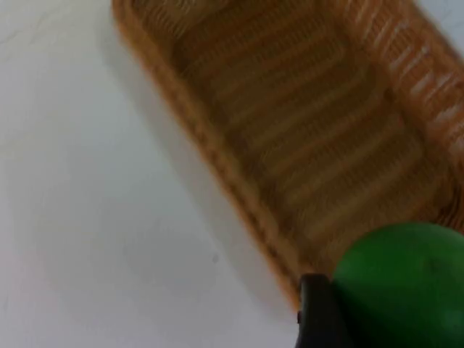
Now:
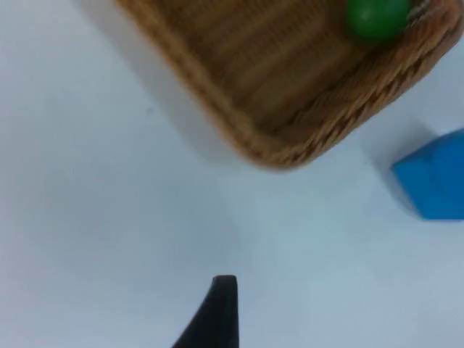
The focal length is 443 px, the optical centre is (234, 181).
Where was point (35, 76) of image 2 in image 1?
[85, 248]
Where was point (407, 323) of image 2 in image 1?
out of view
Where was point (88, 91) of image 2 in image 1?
[134, 264]
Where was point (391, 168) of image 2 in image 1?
out of view
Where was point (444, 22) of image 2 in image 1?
out of view
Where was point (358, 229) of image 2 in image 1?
out of view
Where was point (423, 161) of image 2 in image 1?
out of view
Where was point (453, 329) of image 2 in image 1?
out of view
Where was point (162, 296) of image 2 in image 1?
out of view
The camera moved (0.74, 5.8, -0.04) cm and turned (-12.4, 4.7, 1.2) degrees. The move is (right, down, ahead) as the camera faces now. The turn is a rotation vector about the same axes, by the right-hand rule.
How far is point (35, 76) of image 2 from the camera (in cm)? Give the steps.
Match in image 1: (85, 248)
Lens distortion: small
Corrected for the turn = (85, 248) rotated by (12.4, -4.7, -1.2) degrees = (45, 156)
Parallax in y = 156 − 76 = 80 px
Pixels from centre = 156 − 181 = -25 px
Depth = (focal length × move down − pixels from centre × move ahead) / parallax = (443 × 5.8 − (-25) × (-0.04)) / 80 = (2569.4 − 1) / 80 = 2568.4 / 80 = 32.1 cm
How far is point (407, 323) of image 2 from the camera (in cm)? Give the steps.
Match in image 1: out of view, so can't triangulate
Depth ≈ 32.5 cm
